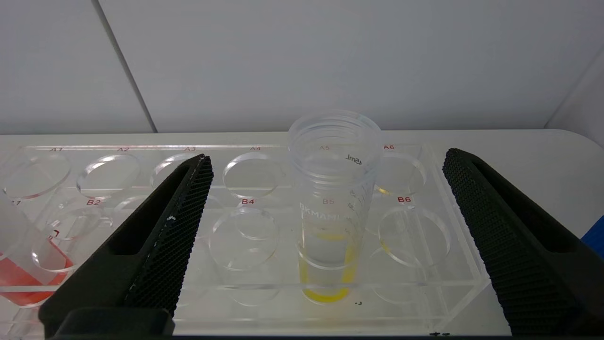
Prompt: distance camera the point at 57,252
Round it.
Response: Roughly 0.15 m

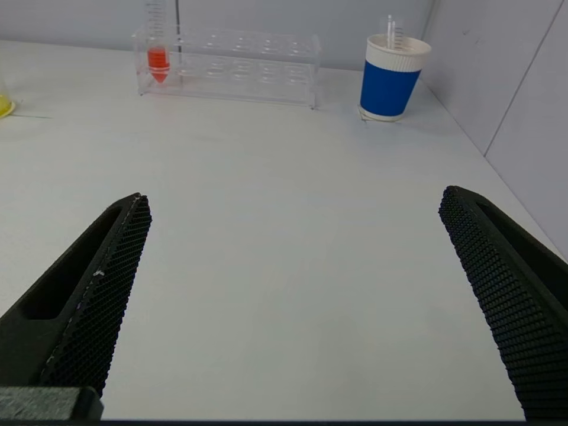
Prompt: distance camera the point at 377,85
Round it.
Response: Roughly 0.49 m

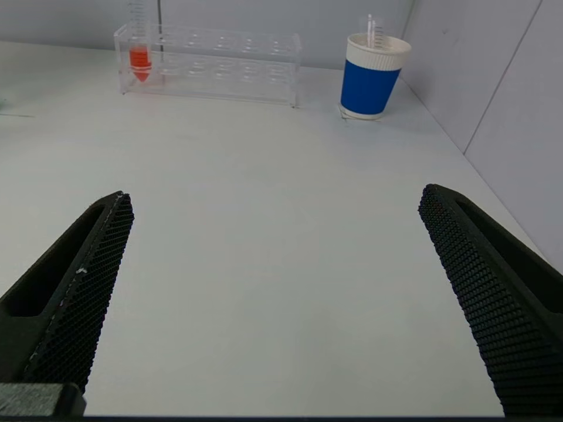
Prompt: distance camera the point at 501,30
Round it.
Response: Roughly 0.42 m

